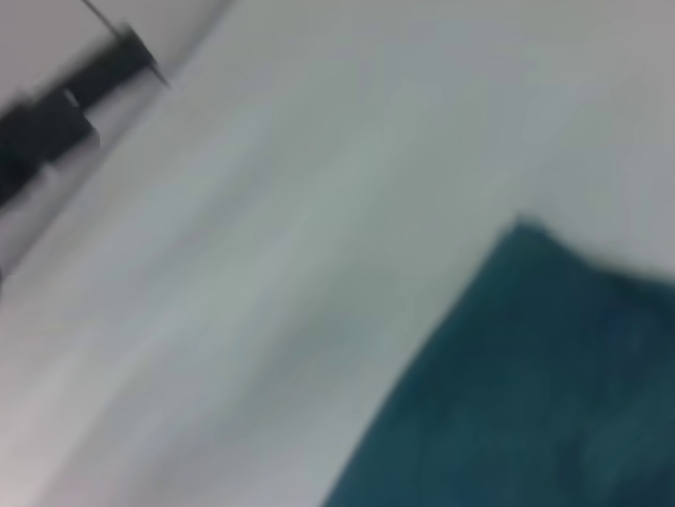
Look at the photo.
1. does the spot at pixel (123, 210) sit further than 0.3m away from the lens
Yep
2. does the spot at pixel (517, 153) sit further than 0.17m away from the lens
Yep
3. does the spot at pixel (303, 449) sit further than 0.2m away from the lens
Yep
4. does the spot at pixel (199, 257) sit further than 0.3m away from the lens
Yep
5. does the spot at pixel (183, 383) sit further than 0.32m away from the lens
Yep
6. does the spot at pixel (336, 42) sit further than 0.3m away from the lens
Yep
